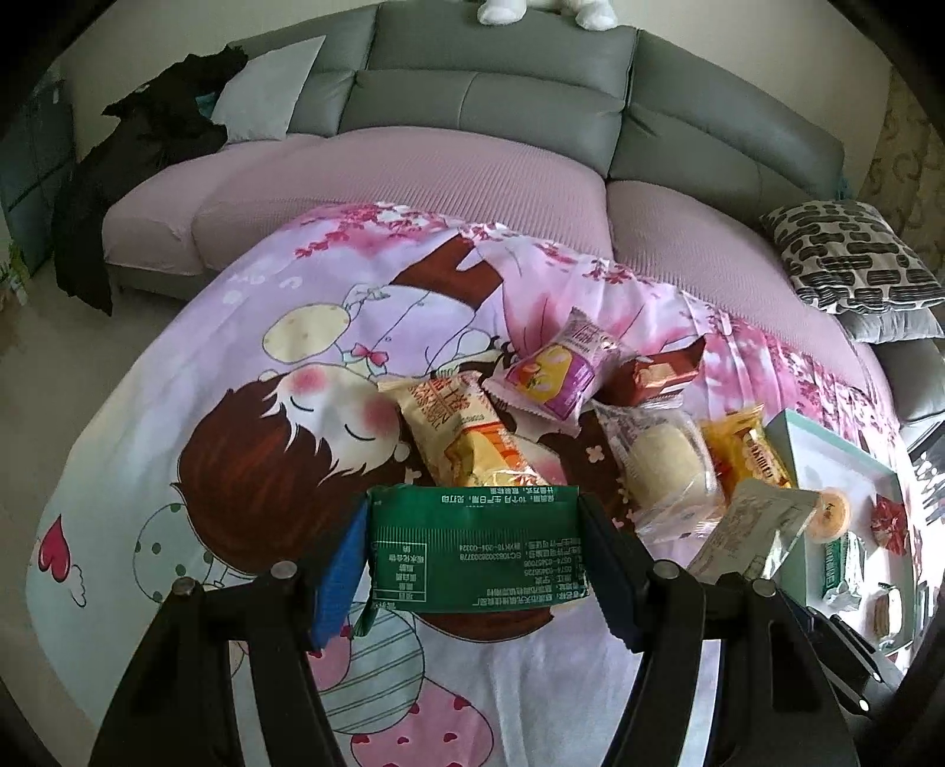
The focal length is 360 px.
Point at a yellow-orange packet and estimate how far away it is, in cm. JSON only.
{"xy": [464, 443], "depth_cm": 17.6}
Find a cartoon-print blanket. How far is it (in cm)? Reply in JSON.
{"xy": [218, 462], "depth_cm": 17.7}
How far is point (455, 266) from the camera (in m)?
0.309
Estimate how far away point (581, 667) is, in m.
0.144
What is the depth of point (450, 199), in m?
0.447
